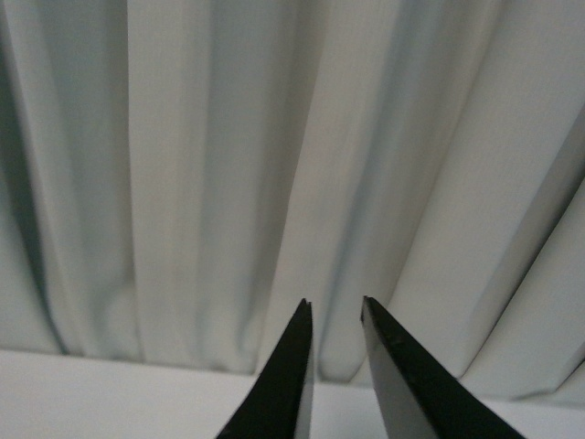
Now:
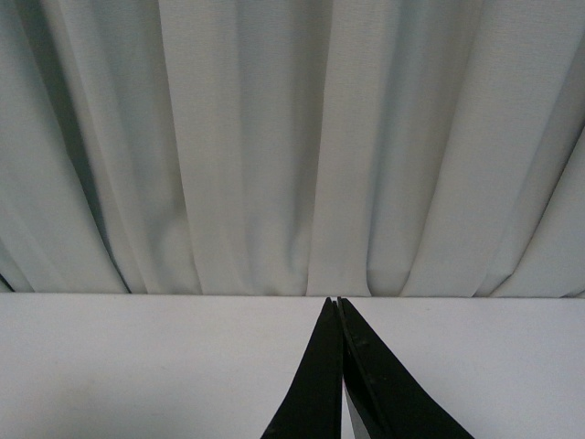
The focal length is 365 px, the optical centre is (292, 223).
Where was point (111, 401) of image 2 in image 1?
out of view
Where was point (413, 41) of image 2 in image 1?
[400, 160]
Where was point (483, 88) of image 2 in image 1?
[453, 230]
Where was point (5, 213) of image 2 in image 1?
out of view
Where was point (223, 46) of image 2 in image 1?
[198, 100]
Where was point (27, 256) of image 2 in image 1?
out of view
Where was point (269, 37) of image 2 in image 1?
[253, 106]
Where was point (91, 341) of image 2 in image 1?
out of view
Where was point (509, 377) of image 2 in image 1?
out of view
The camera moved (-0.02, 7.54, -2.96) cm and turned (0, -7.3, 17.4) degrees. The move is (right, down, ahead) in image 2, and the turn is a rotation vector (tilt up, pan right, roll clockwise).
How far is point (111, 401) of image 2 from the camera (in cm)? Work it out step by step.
In image 1: out of view, so can't triangulate
Depth ≈ 37.7 cm
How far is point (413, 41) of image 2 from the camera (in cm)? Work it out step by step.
In image 1: (400, 160)
Lens distortion: small
Corrected for the turn = (400, 160) rotated by (0, 7.3, -17.4) degrees = (427, 119)
Shift in y = 119 − 41 = 78 px
Pixels from centre = 119 − 223 = -104 px
Depth = (focal length × move down − pixels from centre × move ahead) ÷ shift = (365 × 7.54 − (-104) × (-2.96)) ÷ 78 = (2752.1 − 307.84) ÷ 78 = 2444.26 ÷ 78 = 31.3 cm
